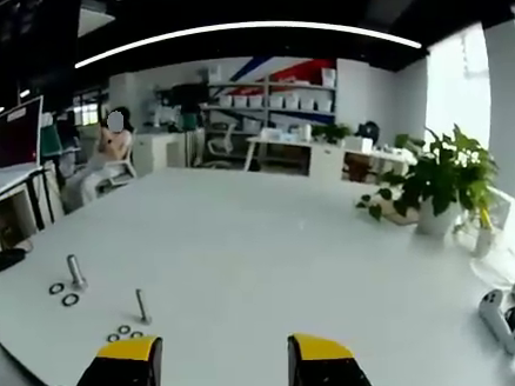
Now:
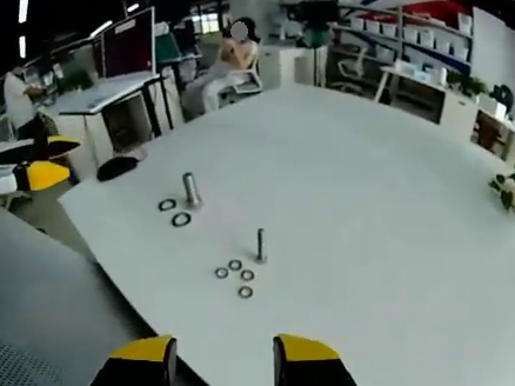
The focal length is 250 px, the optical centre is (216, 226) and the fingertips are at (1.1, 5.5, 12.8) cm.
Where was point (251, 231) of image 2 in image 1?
[132, 296]
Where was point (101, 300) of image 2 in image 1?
[11, 375]
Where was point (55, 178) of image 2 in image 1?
out of view
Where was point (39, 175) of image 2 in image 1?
out of view
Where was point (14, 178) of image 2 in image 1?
out of view
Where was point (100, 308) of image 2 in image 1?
[11, 381]
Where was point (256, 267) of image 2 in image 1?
[144, 328]
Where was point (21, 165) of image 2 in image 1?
out of view
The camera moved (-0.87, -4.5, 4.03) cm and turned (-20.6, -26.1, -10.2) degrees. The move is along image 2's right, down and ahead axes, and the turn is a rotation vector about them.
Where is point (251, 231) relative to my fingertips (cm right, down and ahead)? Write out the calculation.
Match in image 1: (132, 296)
Lens distortion: too large to triangulate
Depth by eye ≈ 38.7 cm
Right of the camera = (x - centre x) * depth / focal length = (251 - 216) * 38.7 / 250 = 5.4 cm
Down from the camera = (y - centre y) * depth / focal length = (231 - 226) * 38.7 / 250 = 0.8 cm
Offset = (right, down, depth) - fingertips = (5.4, 0.8, 38.7) - (1.1, 5.5, 12.8) = (4.3, -4.7, 25.9) cm
Would closing now pinch that exact spot? no
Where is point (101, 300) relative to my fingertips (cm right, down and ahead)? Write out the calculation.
Match in image 1: (11, 375)
Lens distortion: too large to triangulate
Depth by eye ≈ 32.1 cm
Right of the camera ≈ -16.5 cm
Down from the camera ≈ 10.7 cm
Offset = (right, down, depth) - fingertips = (-16.5, 10.7, 32.1) - (1.1, 5.5, 12.8) = (-17.6, 5.2, 19.3) cm
Would closing now pinch that exact spot? no
